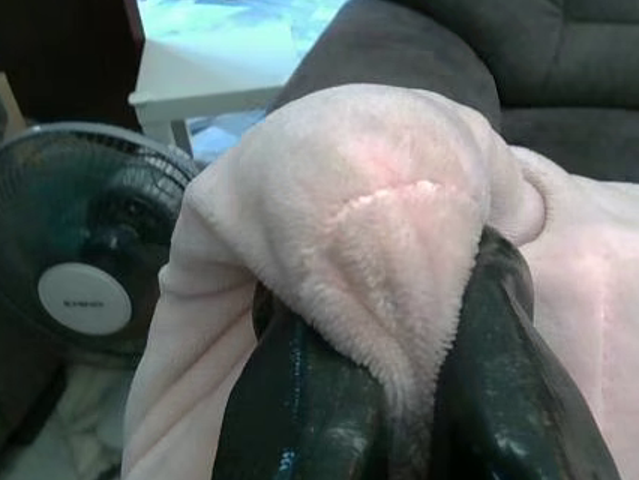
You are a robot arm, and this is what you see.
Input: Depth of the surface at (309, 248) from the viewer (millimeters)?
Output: about 63 millimeters
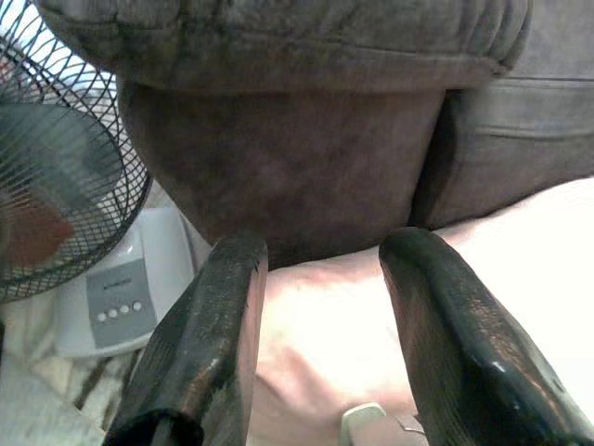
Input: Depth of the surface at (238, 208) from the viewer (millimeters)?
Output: about 320 millimeters
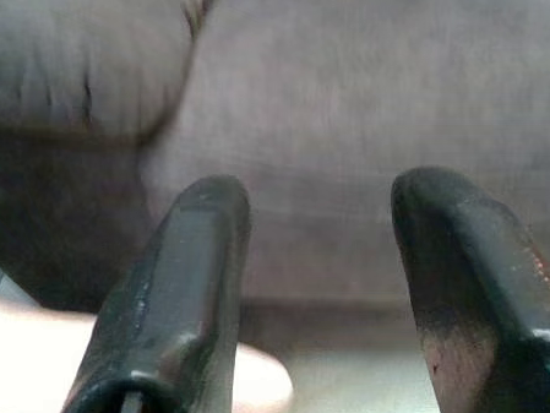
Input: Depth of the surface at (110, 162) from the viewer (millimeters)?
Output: about 380 millimeters
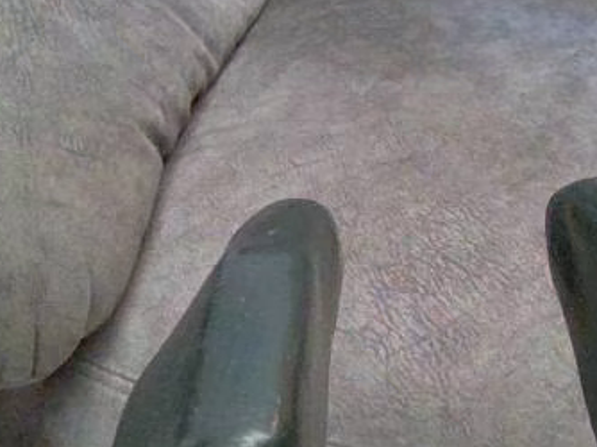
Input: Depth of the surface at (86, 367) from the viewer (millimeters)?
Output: about 304 millimeters
